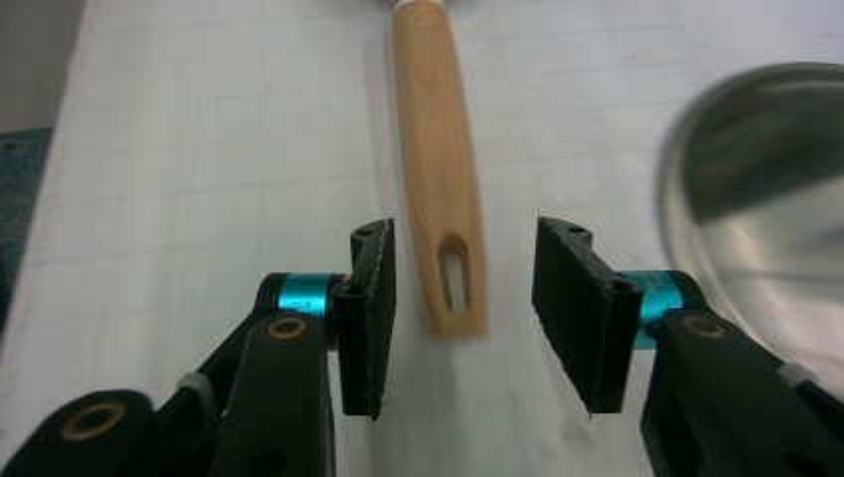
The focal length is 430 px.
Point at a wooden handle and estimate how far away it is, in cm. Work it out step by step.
Position in the image: (440, 181)
Opposite edges: (405, 171), (472, 163)
Size in the image = √((472 − 405)² + (171 − 163)²) = 67 px
Actual size ≈ 2.1 cm
Distance from the camera = focal length × actual size / size in the image = 430 × 2.1 / 67 = 13.5 cm
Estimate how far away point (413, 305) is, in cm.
13.2
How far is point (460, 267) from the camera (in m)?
0.129
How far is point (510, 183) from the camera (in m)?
0.149
